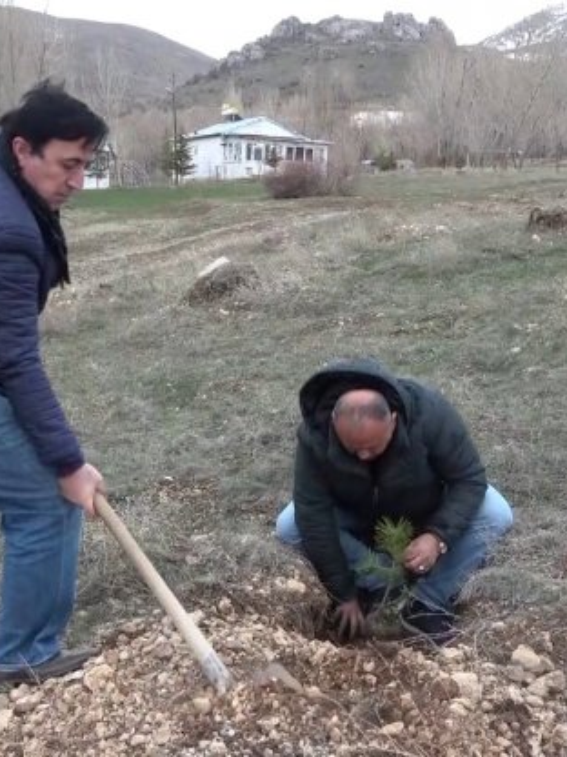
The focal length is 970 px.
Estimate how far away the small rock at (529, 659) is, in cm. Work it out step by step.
Endpoints: (513, 650), (549, 671)
True span: about 11.1 cm
Apparent span = sqrt((549 - 513)^2 + (671 - 650)^2) = 42 px
Distance from the camera = focal length * true span / apparent span = 970 * 11.1 / 42 = 256.4 cm
